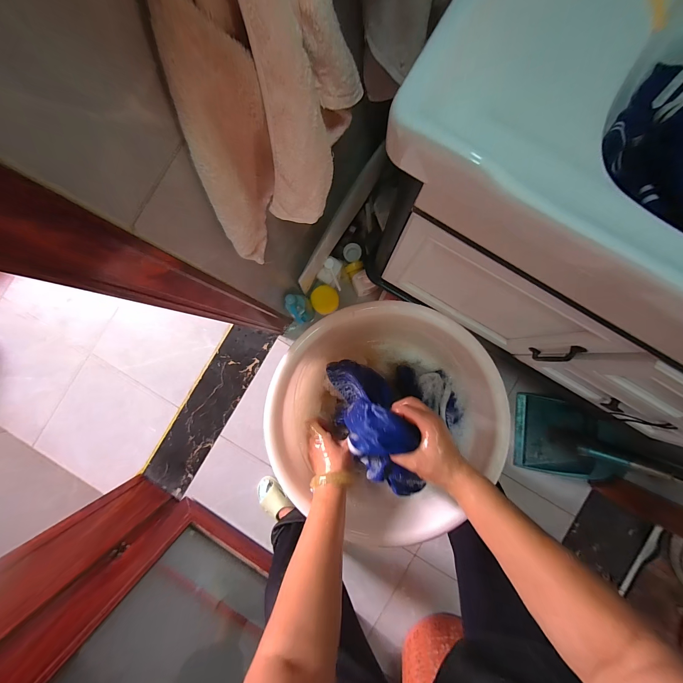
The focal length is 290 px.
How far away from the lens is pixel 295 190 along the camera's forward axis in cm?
34.4

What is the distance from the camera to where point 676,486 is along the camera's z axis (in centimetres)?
70.1

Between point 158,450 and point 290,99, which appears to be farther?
point 158,450

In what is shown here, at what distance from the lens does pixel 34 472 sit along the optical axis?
3.116 feet

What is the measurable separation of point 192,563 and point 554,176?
125.4 centimetres

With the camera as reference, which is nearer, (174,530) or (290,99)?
(290,99)

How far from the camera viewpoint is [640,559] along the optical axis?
91.5 cm

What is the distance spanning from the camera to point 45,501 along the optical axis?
0.94 metres

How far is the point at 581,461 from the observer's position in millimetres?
881

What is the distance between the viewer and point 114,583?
2.119 ft

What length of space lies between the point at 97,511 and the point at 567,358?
1181 millimetres

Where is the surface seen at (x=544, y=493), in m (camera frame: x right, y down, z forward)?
(0.683, 0.513, 0.983)

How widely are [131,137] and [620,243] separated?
1.269 ft

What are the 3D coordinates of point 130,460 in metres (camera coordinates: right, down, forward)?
(-0.730, 0.411, 1.010)

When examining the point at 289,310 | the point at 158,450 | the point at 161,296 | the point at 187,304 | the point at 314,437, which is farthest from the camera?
the point at 158,450

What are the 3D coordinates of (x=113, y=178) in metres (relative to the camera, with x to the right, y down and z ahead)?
(-0.175, -0.126, 0.224)

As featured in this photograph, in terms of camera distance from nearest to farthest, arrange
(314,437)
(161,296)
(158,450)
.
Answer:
1. (161,296)
2. (314,437)
3. (158,450)

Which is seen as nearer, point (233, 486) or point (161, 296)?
point (161, 296)

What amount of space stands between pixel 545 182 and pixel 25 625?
1.05 meters

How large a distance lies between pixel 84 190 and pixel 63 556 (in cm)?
89.8

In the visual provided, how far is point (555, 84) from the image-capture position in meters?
0.26

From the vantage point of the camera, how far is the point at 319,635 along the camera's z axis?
11.52 inches

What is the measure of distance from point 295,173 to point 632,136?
0.35m
